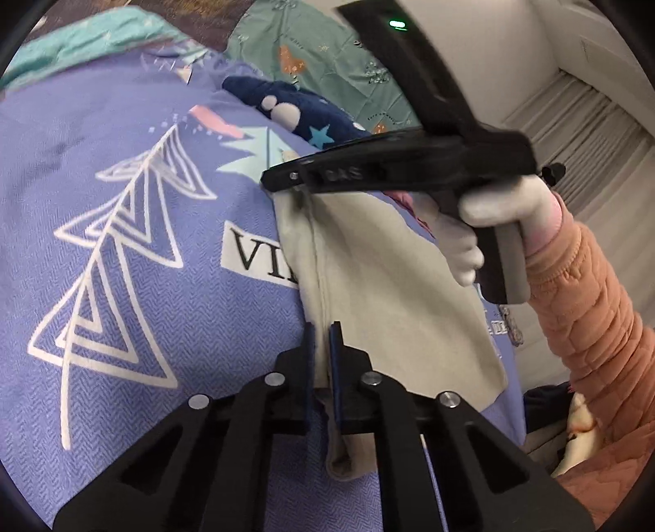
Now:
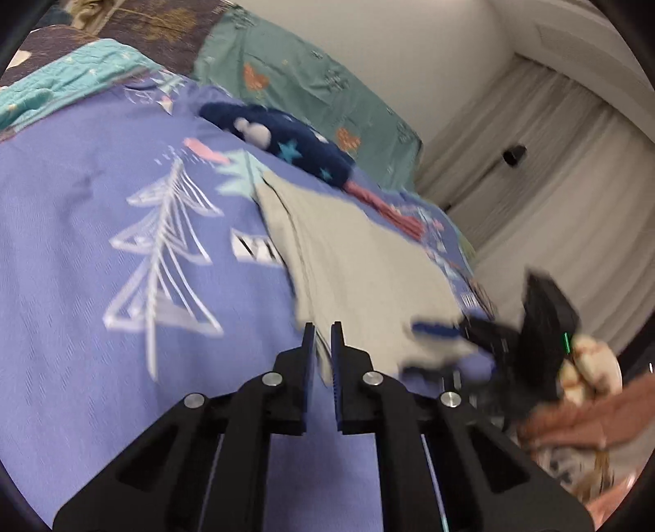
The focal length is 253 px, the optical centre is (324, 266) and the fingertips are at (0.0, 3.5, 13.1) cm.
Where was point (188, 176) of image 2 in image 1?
[182, 148]
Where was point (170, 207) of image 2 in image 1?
[138, 184]
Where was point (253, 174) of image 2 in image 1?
[271, 154]
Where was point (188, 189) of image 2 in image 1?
[176, 163]
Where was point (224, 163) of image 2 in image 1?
[235, 138]
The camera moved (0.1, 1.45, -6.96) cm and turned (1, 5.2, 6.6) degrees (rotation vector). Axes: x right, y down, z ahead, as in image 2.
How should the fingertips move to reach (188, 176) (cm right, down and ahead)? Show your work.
In image 1: (182, 148)
Lens distortion: too large to triangulate
Depth ≈ 22.6 cm
Right of the camera ≈ -14.3 cm
Down from the camera ≈ -9.4 cm
Offset = (right, down, depth) − fingertips = (-14.3, -9.4, 22.6) − (0.0, 3.5, 13.1) = (-14.3, -12.9, 9.5) cm
Between the fingers? no
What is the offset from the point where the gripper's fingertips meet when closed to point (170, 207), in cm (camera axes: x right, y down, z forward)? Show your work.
In image 1: (138, 184)
Lens distortion: too large to triangulate
Depth ≈ 17.4 cm
Right of the camera ≈ -12.5 cm
Down from the camera ≈ -4.8 cm
Offset = (right, down, depth) − fingertips = (-12.5, -4.8, 17.4) − (0.0, 3.5, 13.1) = (-12.5, -8.3, 4.3) cm
Between the fingers? no
